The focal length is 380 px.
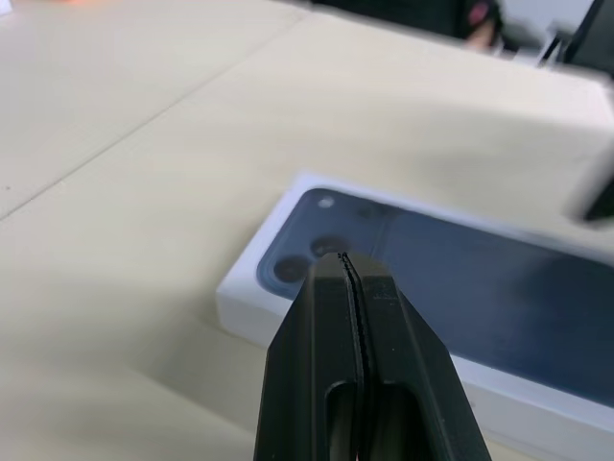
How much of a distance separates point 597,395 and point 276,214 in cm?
12.3

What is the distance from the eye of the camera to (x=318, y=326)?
6.5cm

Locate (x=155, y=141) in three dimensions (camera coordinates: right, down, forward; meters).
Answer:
(-0.096, -0.058, 0.240)

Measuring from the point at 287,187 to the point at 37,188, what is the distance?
13.3cm

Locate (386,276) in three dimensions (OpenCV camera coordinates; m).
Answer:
(0.016, 0.009, 0.076)

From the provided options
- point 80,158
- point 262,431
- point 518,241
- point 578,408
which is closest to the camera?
point 262,431

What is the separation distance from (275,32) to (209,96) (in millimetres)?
178

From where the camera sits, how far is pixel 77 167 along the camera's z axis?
21.3cm

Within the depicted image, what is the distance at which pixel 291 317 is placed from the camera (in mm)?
71

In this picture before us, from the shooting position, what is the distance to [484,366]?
0.108 meters

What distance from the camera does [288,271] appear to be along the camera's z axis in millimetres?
143

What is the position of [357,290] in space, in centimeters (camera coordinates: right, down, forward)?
(1.0, 1.1, 7.2)

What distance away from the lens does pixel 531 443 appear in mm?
114

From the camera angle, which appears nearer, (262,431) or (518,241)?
(262,431)

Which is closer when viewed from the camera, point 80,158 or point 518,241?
point 518,241

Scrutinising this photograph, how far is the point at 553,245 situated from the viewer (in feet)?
0.495

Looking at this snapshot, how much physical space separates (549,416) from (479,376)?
0.072 ft

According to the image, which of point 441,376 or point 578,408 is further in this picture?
point 578,408

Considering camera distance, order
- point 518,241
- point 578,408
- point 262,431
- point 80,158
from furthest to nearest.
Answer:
point 80,158 → point 518,241 → point 578,408 → point 262,431

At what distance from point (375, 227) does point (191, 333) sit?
85 mm

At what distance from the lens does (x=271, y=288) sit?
0.138m

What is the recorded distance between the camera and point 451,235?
0.496 feet

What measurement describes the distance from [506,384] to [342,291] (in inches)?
2.63
